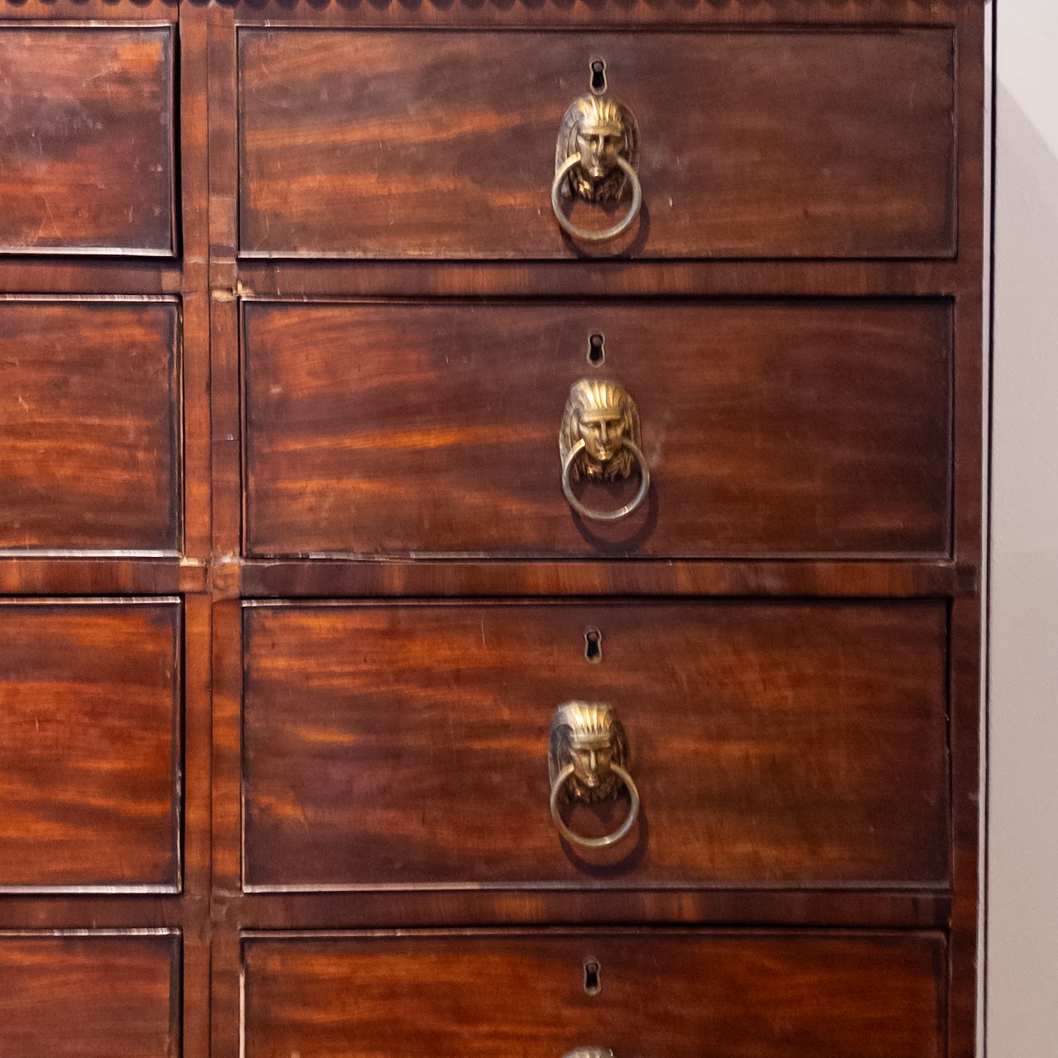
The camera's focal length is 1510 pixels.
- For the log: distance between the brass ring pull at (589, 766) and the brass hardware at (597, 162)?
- 0.395 m
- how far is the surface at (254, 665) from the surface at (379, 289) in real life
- 0.265 m
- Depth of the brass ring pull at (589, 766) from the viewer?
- 0.988 m
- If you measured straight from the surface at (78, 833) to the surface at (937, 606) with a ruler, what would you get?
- 0.594 m
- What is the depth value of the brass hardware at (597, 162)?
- 0.984 m
